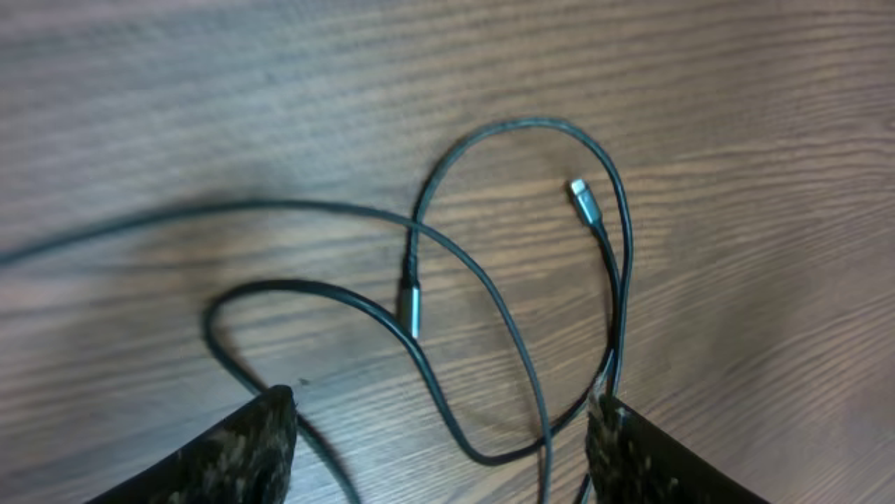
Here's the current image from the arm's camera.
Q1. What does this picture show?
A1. Thin dark cables with metal-tipped connectors lie loosely curved on a wood-grained surface, with two dark gripper fingers at the bottom edge.

Q2. Am I to the right of the plug @ 407,308, meaning I should slide left?
A2. yes

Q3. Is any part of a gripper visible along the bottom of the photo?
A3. Yes, two dark fingertips.

Q4. How far ahead along the tool axis is the plug @ 407,308 from the TCP?
A4. about 12 centimetres

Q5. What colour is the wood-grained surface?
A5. Brown

